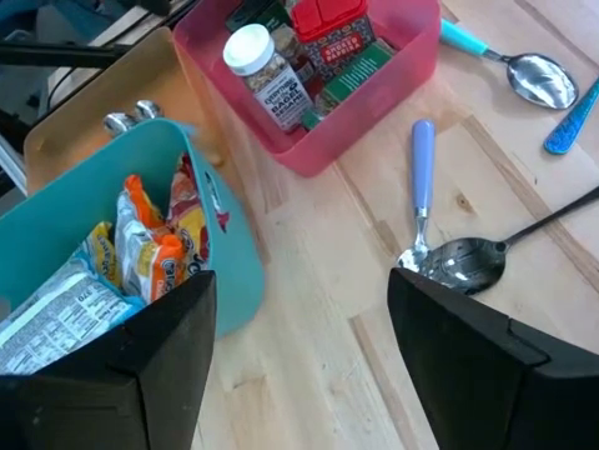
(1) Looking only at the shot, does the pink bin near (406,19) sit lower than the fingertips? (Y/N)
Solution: N.
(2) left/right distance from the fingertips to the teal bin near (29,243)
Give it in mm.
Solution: Just about 269 mm left.
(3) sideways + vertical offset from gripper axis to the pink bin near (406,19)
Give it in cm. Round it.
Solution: The alignment correction needed for the pink bin near (406,19) in the gripper's frame is 11 cm right and 10 cm up.
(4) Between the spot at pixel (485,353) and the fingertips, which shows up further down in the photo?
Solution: The spot at pixel (485,353) is further down in the photo.
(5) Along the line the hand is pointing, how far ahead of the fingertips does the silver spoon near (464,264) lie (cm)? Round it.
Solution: Around 17 cm forward.
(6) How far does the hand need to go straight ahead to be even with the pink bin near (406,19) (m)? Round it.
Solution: 0.33 m along the approach axis.
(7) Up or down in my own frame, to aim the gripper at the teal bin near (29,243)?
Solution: In the gripper's frame, pointing straight at the teal bin near (29,243) requires the gripper to move down.
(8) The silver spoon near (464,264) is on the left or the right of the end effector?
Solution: Right for the silver spoon near (464,264).
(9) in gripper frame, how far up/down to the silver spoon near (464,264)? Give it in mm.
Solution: For the arm to point straight at the silver spoon near (464,264), its up/down shift in the gripper frame is 78 mm down.
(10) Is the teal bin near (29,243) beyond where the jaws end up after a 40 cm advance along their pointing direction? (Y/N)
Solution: N
